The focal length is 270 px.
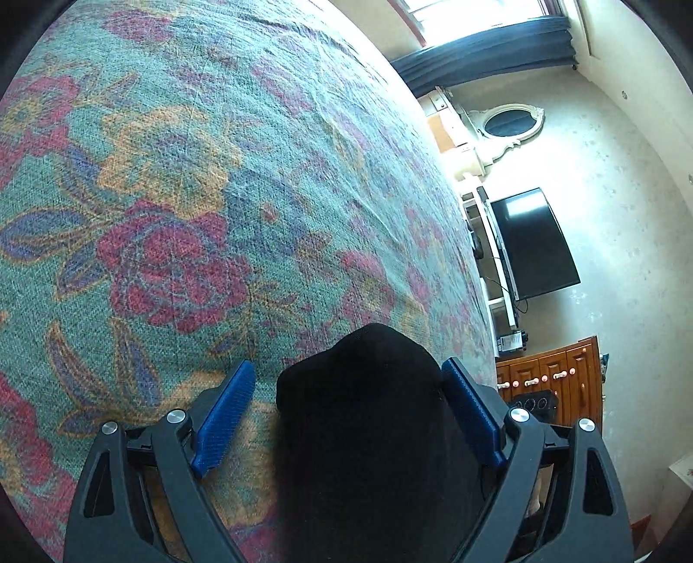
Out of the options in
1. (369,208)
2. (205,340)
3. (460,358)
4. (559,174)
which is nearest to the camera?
(205,340)

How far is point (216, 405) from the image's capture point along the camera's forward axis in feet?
0.25

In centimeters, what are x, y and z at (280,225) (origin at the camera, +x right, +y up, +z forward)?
(-3.8, 3.5, 14.4)

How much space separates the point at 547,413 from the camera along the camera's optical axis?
30.5 centimetres

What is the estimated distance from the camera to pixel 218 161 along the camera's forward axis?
0.385 ft

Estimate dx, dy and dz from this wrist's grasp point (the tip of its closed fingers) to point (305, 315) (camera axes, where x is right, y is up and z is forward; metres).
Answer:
(-0.022, 0.020, 0.013)

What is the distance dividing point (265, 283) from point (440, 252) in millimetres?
375

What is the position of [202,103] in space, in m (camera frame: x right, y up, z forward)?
(-0.086, 0.109, 0.112)

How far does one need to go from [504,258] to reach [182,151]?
2005 millimetres

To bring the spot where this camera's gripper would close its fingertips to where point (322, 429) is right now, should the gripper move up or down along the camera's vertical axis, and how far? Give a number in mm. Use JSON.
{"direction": "down", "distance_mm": 24}

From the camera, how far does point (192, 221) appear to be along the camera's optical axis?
0.326ft

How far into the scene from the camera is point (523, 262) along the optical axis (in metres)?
1.59

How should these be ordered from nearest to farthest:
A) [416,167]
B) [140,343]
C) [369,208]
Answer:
[140,343], [369,208], [416,167]

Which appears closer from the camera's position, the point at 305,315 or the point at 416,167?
the point at 305,315

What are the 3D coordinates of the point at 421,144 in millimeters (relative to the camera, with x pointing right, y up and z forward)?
(216, 417, 670)

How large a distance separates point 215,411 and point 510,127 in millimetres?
3212

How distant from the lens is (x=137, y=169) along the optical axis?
0.08 meters

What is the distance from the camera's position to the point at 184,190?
0.10 meters

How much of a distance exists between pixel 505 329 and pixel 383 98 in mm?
1690

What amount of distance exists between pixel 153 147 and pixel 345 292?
0.15 m

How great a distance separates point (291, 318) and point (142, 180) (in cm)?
10.1

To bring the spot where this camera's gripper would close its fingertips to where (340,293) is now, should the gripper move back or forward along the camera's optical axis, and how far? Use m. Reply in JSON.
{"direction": "forward", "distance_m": 0.044}

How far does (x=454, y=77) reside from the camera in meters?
2.12

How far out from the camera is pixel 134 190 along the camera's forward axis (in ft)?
0.25

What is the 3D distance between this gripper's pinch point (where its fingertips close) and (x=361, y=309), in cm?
6.3

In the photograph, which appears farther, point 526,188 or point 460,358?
point 526,188

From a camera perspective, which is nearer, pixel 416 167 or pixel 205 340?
pixel 205 340
